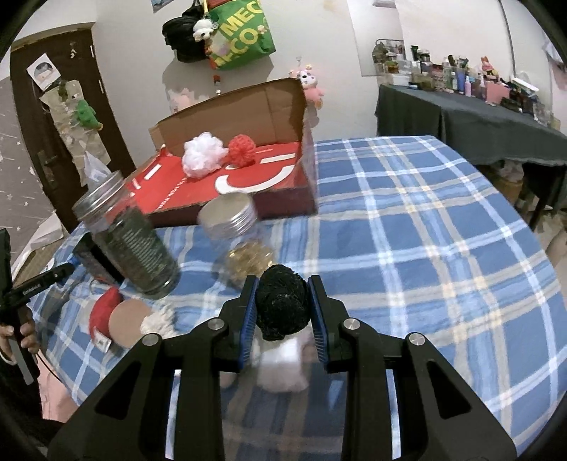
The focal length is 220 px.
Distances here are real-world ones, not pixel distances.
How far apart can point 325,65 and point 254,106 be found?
0.893 metres

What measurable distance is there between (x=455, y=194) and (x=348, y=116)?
112.2 cm

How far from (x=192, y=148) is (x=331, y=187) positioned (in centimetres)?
27.5

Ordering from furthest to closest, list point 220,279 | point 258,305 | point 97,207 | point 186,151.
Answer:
point 186,151
point 220,279
point 97,207
point 258,305

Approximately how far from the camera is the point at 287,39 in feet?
2.862

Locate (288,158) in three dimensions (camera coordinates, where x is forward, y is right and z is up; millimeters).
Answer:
(383, 13, 122)

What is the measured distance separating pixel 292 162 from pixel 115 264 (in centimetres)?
30.4

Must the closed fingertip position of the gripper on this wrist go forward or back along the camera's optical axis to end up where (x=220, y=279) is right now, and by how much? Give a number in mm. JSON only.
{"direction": "forward", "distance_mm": 74}

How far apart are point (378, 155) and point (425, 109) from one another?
488 millimetres

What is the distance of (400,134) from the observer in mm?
849

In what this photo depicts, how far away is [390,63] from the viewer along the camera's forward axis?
0.843 meters

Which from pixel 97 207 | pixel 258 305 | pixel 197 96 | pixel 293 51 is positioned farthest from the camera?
pixel 197 96

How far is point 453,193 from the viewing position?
0.208 m

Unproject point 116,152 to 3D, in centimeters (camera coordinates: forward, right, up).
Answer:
(126.6, -128.2, 57.0)

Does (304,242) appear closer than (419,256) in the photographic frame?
No

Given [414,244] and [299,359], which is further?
[414,244]

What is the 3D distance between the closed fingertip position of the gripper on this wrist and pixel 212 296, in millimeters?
83

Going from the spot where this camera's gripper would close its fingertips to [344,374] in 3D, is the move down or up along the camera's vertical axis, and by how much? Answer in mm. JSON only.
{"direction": "down", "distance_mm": 57}

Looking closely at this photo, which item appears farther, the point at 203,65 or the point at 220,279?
the point at 203,65

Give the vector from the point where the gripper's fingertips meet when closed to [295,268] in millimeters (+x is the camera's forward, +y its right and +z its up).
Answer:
(63, 11, -1)

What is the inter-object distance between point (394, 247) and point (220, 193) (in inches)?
10.25

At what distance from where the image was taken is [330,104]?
110.3cm

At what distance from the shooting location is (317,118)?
3.850ft

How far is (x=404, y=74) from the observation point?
82.8 centimetres

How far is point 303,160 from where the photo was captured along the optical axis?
0.661 ft

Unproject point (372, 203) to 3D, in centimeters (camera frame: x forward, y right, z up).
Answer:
(23.6, 10.4, 2.6)

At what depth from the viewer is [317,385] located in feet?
0.362
